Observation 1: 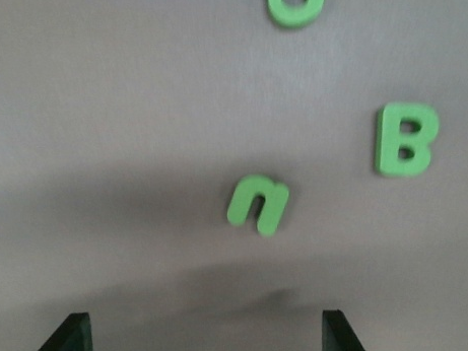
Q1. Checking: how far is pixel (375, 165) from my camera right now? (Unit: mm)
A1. 179

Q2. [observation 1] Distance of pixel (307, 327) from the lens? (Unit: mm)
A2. 188

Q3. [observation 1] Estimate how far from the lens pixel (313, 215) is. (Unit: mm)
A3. 182

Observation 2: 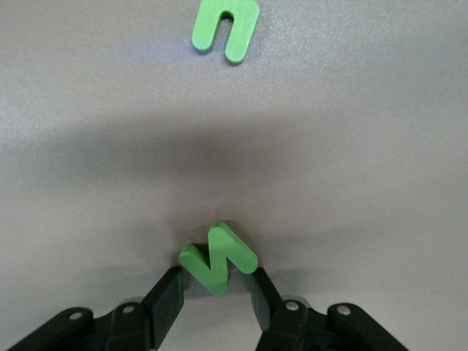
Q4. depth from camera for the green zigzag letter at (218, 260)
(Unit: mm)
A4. 142

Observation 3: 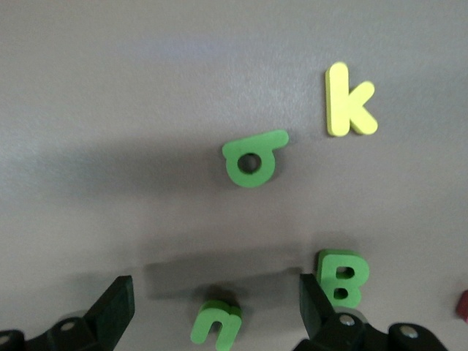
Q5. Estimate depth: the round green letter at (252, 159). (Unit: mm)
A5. 144

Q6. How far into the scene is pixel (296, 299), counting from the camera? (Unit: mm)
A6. 155

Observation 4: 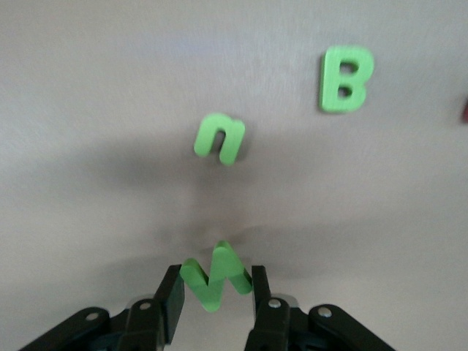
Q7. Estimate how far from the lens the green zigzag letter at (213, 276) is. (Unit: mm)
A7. 150

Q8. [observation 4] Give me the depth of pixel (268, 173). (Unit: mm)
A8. 160

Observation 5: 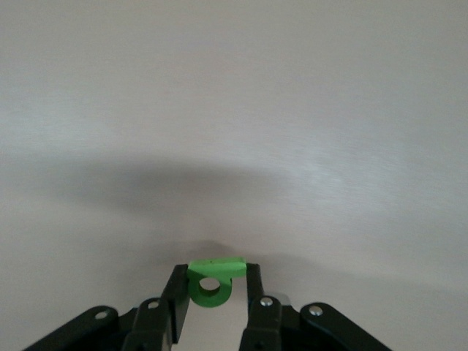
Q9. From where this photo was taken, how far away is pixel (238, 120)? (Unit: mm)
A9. 197

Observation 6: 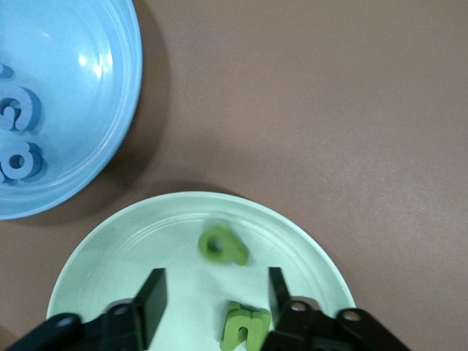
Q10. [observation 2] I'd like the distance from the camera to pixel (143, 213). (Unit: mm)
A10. 143

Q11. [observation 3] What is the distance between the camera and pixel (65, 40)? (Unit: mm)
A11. 136

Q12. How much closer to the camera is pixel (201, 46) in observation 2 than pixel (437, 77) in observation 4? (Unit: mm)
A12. 33

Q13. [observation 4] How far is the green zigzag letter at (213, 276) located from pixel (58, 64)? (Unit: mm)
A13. 140

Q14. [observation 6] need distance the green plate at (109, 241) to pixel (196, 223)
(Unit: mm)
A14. 56

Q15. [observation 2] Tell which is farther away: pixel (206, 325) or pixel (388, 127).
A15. pixel (206, 325)

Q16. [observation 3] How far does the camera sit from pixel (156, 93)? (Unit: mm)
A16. 140

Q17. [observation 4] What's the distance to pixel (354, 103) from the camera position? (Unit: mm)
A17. 145

